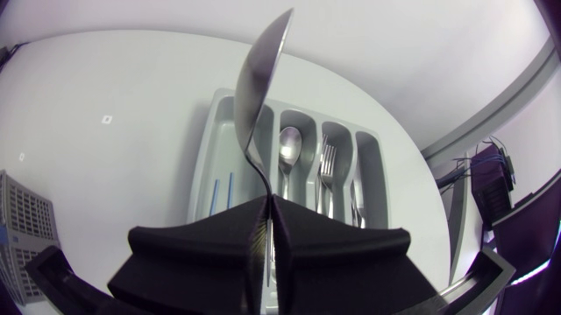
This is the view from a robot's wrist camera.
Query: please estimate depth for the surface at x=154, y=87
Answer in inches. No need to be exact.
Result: It's roughly 11 inches from the lens.
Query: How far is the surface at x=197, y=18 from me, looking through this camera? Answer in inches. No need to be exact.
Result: Close to 14 inches.
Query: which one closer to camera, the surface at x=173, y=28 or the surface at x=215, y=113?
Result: The surface at x=215, y=113 is nearer the lens.
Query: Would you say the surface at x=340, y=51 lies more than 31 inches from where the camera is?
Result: nope
